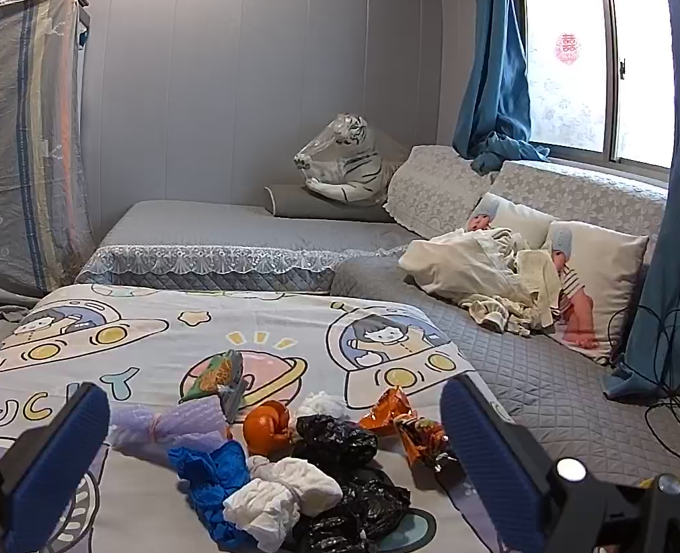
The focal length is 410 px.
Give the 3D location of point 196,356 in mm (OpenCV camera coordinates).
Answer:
(-196, 112, 542)

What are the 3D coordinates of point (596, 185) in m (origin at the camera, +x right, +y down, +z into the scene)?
(0.956, -0.320, 1.285)

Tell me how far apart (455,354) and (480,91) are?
5.639 ft

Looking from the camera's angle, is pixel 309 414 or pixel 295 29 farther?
pixel 295 29

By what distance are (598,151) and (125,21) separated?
261.5 centimetres

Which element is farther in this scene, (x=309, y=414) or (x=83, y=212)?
(x=83, y=212)

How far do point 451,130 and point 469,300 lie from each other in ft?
5.671

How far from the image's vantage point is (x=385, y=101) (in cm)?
251.7

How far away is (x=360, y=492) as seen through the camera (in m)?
0.307

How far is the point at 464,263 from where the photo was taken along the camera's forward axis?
47.64 inches

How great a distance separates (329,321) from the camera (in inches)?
27.72

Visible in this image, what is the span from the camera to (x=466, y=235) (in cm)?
126.3

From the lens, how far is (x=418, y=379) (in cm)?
55.8

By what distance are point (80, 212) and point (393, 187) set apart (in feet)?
5.798

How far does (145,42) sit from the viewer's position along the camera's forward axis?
1901 mm

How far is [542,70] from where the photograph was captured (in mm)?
1900

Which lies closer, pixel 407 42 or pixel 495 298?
pixel 495 298

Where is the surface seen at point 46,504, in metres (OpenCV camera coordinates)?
(-0.062, 0.052, 0.063)

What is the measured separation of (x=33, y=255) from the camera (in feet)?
5.223

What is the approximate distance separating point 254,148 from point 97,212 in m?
1.027

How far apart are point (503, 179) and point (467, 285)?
2.533 feet

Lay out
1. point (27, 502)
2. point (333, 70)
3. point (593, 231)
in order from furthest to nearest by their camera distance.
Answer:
point (333, 70)
point (593, 231)
point (27, 502)

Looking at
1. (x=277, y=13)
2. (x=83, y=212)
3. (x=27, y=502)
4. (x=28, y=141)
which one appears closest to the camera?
(x=27, y=502)
